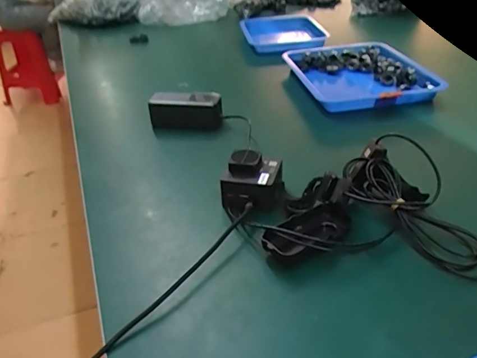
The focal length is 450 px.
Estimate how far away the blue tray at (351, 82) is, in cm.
97.4
